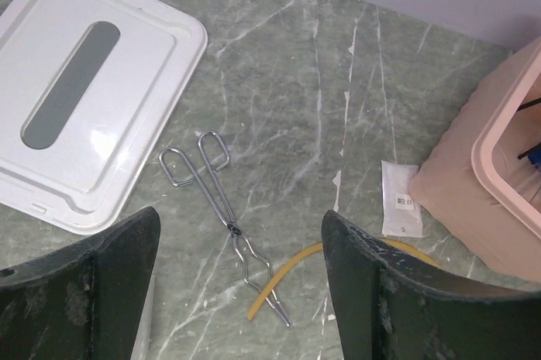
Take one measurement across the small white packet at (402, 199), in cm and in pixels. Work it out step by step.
Real size ≈ 9.3 cm
Edge pixels: (402, 165), (402, 236)
Size in the image = 236 - 165 = 71 px
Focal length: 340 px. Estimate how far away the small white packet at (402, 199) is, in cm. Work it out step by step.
Distance from the camera = focal length × real size / size in the image = 340 × 9.3 / 71 = 44.5 cm
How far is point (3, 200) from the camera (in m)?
0.33
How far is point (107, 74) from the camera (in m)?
0.38
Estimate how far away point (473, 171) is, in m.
0.31
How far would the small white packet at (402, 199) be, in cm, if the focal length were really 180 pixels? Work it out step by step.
Distance from the camera = focal length × real size / size in the image = 180 × 9.3 / 71 = 23.6 cm
